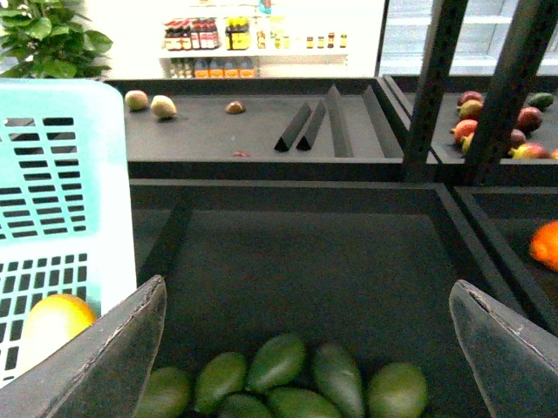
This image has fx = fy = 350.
Q: Find an orange. Give the pixel, then the depth in inches.
A: (545, 245), 24.7 inches
